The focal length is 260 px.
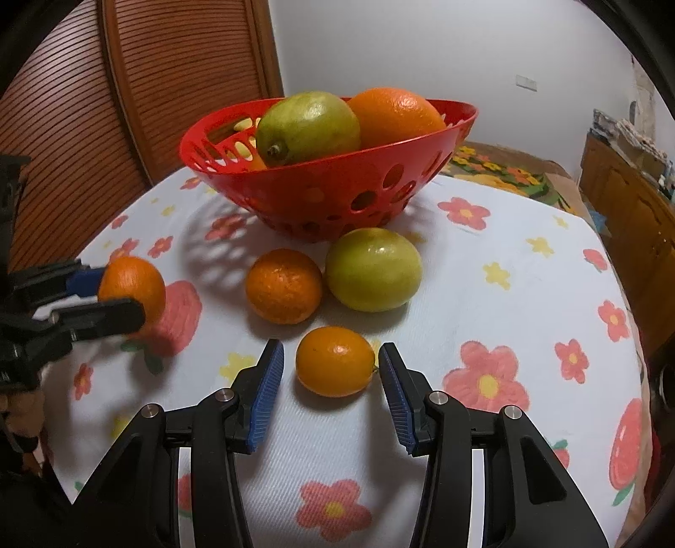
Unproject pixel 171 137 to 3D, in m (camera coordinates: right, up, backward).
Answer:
(-0.552, 0.491, -0.675)

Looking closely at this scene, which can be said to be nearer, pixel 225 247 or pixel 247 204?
pixel 247 204

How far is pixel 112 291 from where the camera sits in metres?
0.10

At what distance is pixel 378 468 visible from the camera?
0.10 metres

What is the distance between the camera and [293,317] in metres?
0.14

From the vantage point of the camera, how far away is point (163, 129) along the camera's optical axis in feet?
2.07

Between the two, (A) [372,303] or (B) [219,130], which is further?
(B) [219,130]

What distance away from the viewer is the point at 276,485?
0.311 ft

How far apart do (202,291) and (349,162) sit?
0.15 metres

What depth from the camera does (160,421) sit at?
59 millimetres

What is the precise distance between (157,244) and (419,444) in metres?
0.30

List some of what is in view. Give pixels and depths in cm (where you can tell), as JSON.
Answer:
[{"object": "small orange", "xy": [335, 361], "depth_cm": 11.0}, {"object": "slatted wooden door", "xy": [85, 105]}, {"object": "green fruit", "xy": [373, 269], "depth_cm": 13.0}]

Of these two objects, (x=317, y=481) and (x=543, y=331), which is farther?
(x=543, y=331)

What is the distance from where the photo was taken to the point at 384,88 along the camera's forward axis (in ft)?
0.47

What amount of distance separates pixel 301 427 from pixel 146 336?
0.14 metres

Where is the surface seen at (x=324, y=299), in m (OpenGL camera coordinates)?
(-0.004, -0.013, -0.170)

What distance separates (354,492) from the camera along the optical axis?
0.297ft

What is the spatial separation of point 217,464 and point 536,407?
157 millimetres
